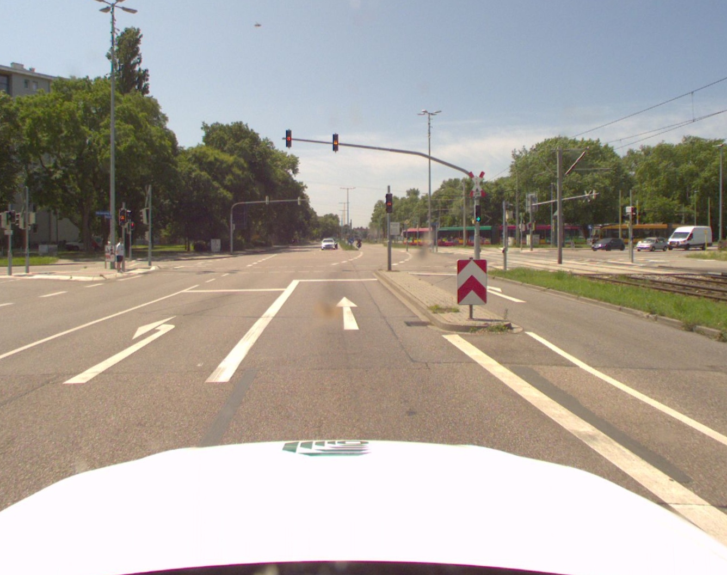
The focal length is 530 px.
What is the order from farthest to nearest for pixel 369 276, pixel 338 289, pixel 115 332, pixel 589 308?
1. pixel 369 276
2. pixel 338 289
3. pixel 589 308
4. pixel 115 332

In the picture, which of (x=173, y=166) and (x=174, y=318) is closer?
(x=174, y=318)

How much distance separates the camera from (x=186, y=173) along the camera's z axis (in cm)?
5271

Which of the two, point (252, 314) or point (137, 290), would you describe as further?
point (137, 290)

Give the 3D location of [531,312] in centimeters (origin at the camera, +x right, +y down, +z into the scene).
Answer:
(327, 46, 1099)

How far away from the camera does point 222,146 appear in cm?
6199

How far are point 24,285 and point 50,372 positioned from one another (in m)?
16.0

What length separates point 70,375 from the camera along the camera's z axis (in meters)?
5.95

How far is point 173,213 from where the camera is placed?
2167 inches

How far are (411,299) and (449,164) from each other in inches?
597

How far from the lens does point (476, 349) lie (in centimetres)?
737

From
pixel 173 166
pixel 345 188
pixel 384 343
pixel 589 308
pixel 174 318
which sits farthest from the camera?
pixel 345 188

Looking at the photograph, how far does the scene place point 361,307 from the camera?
1154 cm

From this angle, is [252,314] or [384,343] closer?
[384,343]

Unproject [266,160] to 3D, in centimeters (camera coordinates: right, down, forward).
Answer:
(-1305, -1641, 6698)

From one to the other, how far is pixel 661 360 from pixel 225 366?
548cm

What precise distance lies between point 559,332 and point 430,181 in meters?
47.0

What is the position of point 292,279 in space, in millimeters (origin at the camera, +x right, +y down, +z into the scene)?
(-2735, -303, 19401)

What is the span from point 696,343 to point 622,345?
127cm

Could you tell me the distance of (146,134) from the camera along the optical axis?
5033 centimetres

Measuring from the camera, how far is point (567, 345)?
7.77m

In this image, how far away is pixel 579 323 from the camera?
32.1ft

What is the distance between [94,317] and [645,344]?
974cm
